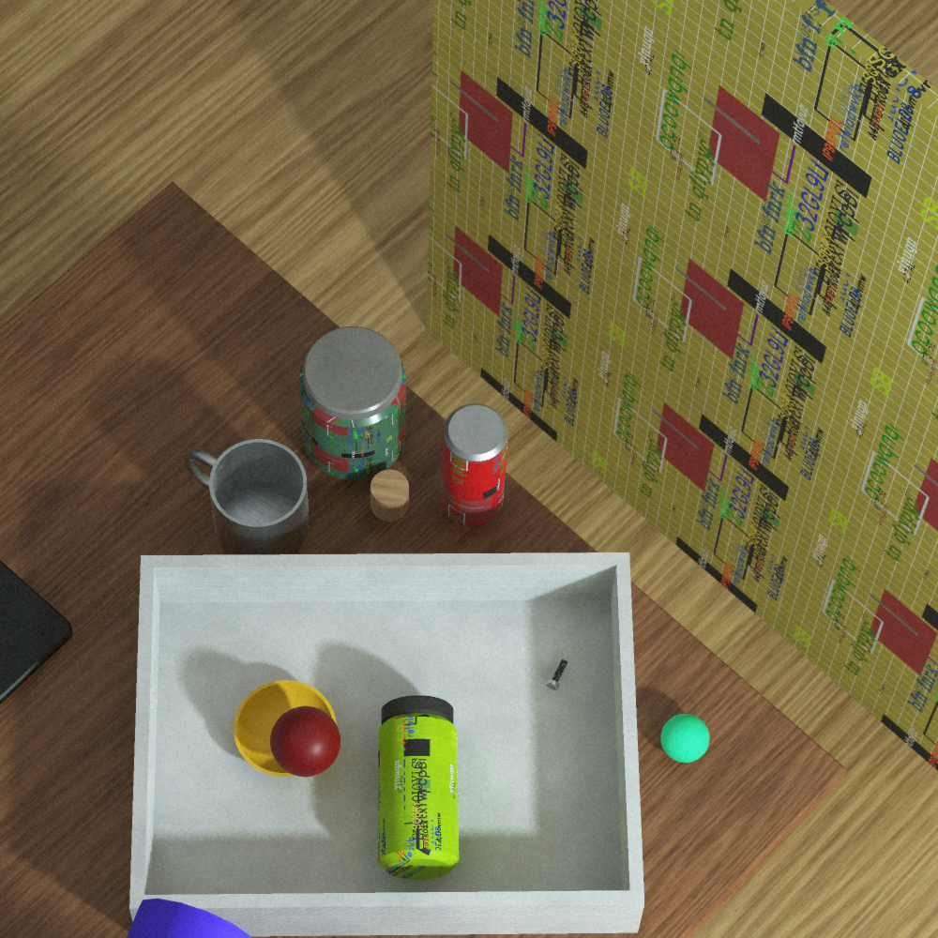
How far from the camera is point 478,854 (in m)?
2.514

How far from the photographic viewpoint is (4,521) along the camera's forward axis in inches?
103.80

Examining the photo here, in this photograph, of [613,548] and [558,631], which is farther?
[613,548]

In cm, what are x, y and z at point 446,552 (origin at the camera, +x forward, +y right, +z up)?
(263.3, -1.9, -7.1)

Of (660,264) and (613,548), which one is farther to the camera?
(613,548)

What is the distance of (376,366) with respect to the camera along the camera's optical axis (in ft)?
8.419

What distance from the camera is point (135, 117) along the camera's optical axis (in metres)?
3.697

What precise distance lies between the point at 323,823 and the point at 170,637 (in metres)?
0.208

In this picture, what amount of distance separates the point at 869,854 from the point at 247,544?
101.6 cm

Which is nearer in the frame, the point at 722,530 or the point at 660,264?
the point at 660,264

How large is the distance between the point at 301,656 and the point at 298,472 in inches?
6.02

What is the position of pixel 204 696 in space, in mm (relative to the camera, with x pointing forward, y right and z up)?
(2568, -218, -188)

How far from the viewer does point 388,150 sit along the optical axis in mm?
3685

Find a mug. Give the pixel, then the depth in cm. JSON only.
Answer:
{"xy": [255, 496], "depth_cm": 264.7}

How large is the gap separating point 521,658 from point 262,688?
0.218 meters

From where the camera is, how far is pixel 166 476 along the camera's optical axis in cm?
265.8

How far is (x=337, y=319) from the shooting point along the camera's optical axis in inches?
141.14

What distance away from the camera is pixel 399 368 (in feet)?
8.418
